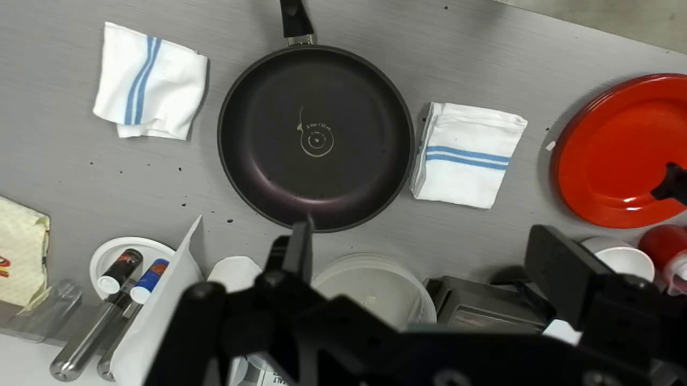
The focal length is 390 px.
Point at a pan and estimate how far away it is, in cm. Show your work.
Pixel: (315, 137)
Edges: (242, 73), (389, 203)
Apparent size = √((389 - 242)² + (203 - 73)²) = 196 px
Real size ≈ 29.9 cm
Depth = focal length · real size / apparent size = 390 · 29.9 / 196 = 59.5 cm
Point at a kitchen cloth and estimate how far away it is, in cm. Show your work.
Pixel: (151, 89)
Edges: (100, 77), (203, 92)
Apparent size = √((203 - 100)² + (92 - 77)²) = 104 px
Real size ≈ 16.3 cm
Depth = focal length · real size / apparent size = 390 · 16.3 / 104 = 61.1 cm
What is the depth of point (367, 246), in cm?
74.7
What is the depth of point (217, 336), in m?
0.093
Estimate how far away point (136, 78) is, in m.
0.600
